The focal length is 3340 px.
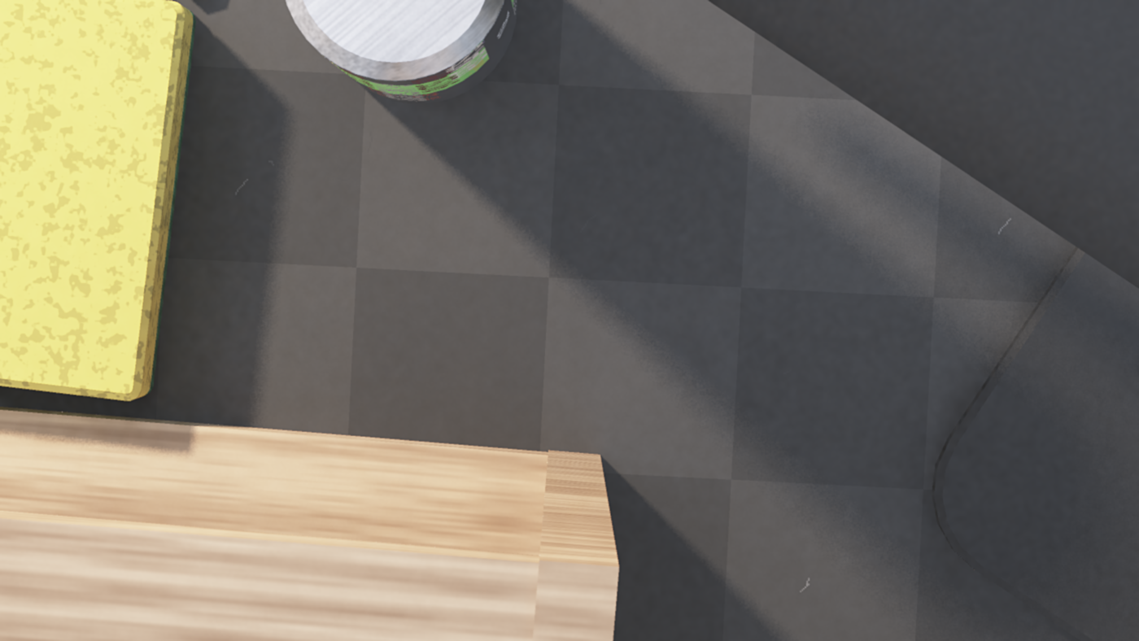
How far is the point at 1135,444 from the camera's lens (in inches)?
35.22

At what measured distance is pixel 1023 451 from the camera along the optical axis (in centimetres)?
89.5

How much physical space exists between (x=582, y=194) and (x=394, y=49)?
0.474ft

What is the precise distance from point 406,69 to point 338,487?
0.160 metres

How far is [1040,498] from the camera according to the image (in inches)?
35.23

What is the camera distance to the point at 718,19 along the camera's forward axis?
0.902 metres

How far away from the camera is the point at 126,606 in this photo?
0.589 meters

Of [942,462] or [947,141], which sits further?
[942,462]

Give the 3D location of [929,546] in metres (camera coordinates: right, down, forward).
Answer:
(0.098, 0.061, 0.905)

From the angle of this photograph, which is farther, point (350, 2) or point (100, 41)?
point (100, 41)

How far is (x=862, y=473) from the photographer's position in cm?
90.5

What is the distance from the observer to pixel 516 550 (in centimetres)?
89.1

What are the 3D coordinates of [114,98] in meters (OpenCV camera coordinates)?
(-0.119, -0.058, 0.873)

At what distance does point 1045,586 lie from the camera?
2.938 feet

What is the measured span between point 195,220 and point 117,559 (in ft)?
1.059

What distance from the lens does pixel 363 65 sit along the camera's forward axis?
77.0cm

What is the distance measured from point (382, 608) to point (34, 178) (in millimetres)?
316

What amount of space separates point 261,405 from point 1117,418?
0.230 m

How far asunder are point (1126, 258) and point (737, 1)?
0.108 meters

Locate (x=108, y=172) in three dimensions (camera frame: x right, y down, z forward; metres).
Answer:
(-0.120, -0.039, 0.873)

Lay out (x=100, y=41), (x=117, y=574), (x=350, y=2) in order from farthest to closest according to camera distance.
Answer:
(x=100, y=41) > (x=350, y=2) > (x=117, y=574)

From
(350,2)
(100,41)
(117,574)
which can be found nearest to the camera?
(117,574)
